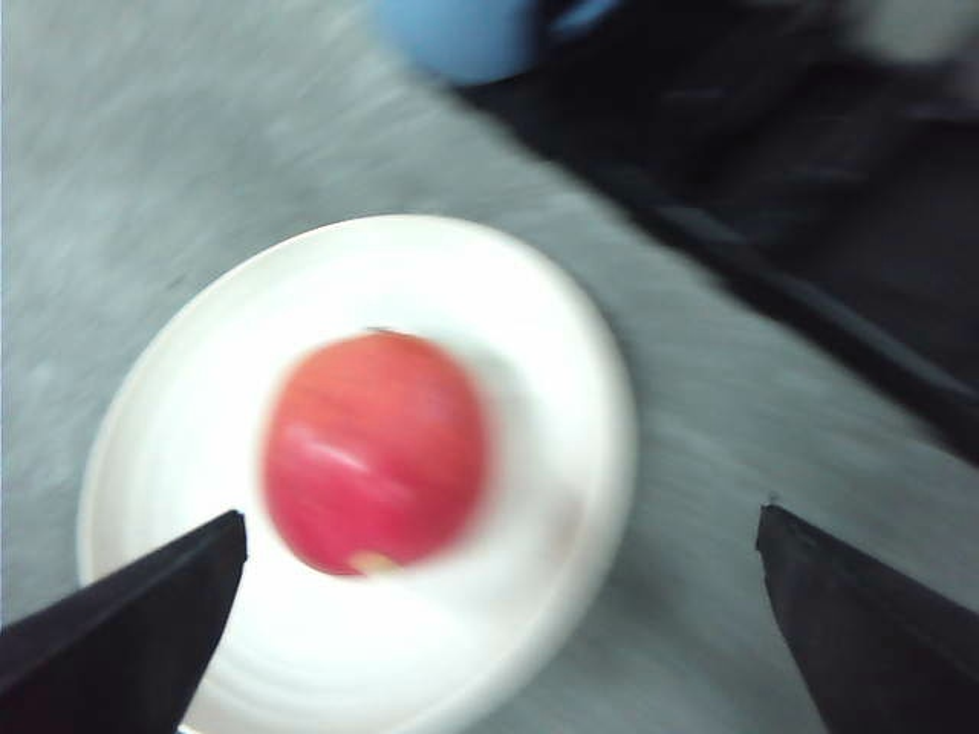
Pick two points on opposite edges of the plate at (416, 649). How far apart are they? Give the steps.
Real size ≈ 21.6 cm
Opposite edges: (86, 474), (632, 474)
Size in the image = 632 - 86 = 546 px
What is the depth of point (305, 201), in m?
0.337
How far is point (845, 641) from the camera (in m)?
0.089
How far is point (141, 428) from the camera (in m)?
0.290
